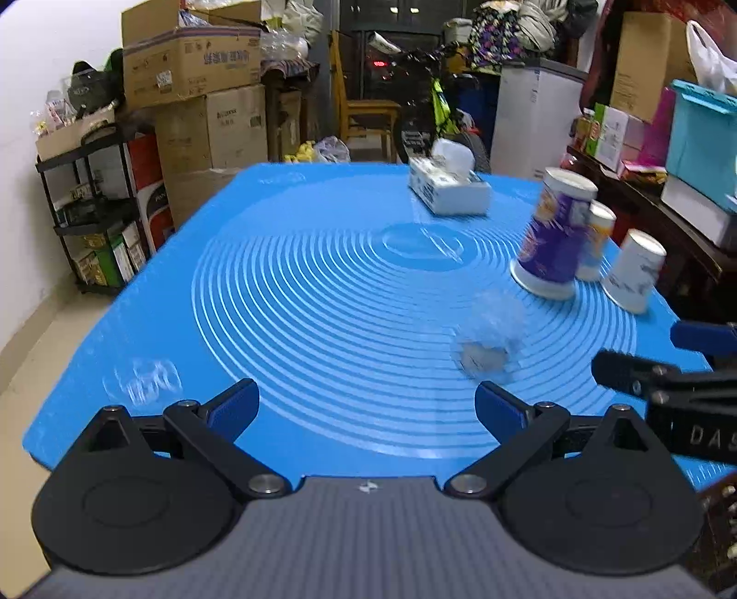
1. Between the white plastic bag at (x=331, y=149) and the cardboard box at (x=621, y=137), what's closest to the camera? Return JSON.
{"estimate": "cardboard box"}
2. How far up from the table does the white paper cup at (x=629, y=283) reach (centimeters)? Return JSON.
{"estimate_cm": 7.8}
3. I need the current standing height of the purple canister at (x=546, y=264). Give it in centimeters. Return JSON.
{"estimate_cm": 12.1}
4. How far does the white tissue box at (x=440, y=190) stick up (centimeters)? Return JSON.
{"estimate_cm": 5.1}
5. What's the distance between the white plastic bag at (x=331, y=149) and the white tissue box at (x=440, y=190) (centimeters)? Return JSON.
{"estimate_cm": 157.5}
